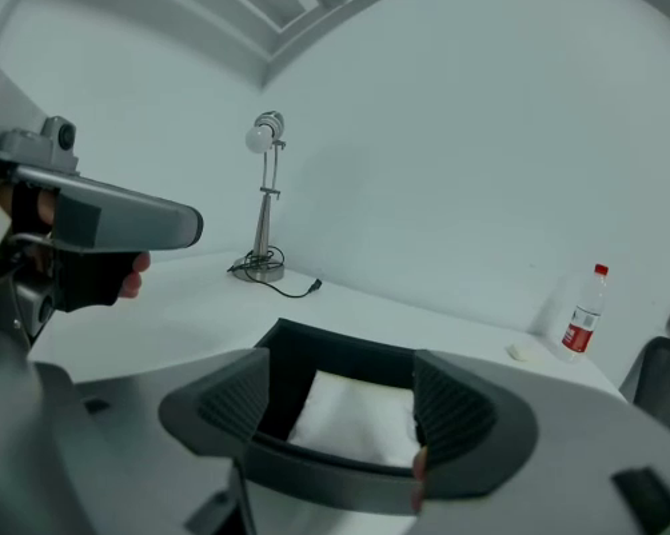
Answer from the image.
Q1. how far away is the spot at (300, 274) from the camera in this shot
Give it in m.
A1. ~0.642 m

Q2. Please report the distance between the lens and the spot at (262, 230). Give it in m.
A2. ~0.533 m

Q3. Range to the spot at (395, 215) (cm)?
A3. ~51.8 cm

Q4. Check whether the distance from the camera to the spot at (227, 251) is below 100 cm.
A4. Yes

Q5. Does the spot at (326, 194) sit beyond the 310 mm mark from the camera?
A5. Yes

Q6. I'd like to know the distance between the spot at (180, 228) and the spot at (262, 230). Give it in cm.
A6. ~46.1 cm

